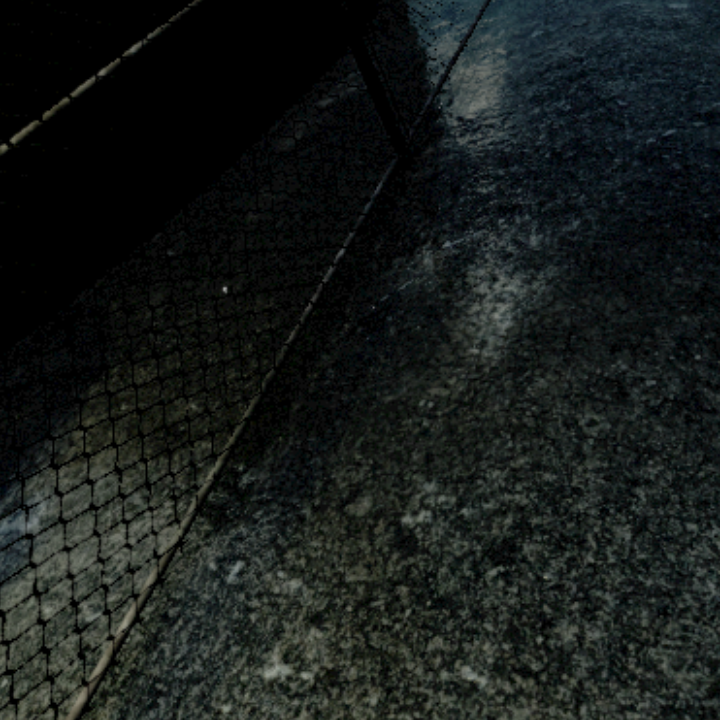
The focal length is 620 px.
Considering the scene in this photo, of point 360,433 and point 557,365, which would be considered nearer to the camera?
point 557,365

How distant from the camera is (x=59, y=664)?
7.96 feet

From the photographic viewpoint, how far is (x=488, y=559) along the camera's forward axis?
1.98 m

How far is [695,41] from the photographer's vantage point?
3.85 metres

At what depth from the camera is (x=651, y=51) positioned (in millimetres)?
3838

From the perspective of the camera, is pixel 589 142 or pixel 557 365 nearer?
pixel 557 365

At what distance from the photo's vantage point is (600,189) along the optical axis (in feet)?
9.87

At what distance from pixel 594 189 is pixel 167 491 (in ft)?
8.16

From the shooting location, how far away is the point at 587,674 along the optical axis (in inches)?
67.9

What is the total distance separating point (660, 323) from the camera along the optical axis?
2395mm

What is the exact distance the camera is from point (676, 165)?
9.84 feet

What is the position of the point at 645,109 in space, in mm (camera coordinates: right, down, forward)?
(1645, -1452, 3417)

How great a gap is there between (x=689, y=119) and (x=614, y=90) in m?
0.53

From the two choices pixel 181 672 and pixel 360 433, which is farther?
pixel 360 433

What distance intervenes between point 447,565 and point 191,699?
928 millimetres

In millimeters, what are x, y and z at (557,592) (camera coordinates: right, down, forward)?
(585, 674, 1865)

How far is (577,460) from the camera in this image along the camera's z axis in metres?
2.12

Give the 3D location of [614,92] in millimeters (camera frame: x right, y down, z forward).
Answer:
(1536, -1626, 3577)

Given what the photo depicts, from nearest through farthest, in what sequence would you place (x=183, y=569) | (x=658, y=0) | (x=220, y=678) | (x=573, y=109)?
(x=220, y=678)
(x=183, y=569)
(x=573, y=109)
(x=658, y=0)

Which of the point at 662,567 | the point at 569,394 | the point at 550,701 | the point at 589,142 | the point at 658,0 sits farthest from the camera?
the point at 658,0

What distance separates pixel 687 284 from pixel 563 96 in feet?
6.21

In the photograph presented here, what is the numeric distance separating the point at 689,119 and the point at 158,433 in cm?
328

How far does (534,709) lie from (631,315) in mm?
1477
